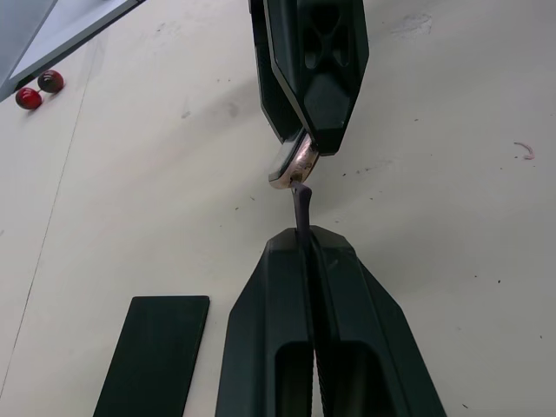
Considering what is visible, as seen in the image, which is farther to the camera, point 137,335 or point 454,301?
point 137,335

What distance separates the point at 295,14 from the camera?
0.089 metres

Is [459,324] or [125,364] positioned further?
[125,364]

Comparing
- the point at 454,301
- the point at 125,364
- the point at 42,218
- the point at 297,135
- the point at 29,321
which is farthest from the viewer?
the point at 42,218

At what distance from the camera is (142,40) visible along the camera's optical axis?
0.438m

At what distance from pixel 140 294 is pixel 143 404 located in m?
0.062

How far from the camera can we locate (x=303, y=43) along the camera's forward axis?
0.297ft

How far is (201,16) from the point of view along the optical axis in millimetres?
390

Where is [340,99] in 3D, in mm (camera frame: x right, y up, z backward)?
(17, 30, -93)

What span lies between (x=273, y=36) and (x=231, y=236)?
0.121 meters

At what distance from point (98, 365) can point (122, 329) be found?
0.081 feet

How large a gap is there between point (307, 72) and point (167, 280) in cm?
15.1

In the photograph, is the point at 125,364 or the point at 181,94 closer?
the point at 125,364

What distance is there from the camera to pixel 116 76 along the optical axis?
0.411m

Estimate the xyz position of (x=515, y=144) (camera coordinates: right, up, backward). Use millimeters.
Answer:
(103, 28, -147)

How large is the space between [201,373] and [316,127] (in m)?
0.127

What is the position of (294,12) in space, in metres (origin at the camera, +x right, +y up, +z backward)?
(0.004, 0.051, -0.089)

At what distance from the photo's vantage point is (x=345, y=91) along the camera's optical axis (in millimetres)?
94

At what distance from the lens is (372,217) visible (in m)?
0.159

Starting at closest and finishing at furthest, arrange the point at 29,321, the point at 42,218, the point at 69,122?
the point at 29,321 → the point at 42,218 → the point at 69,122

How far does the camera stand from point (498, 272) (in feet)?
0.411

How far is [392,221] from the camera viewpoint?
0.154m

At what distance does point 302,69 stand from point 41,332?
24.2cm
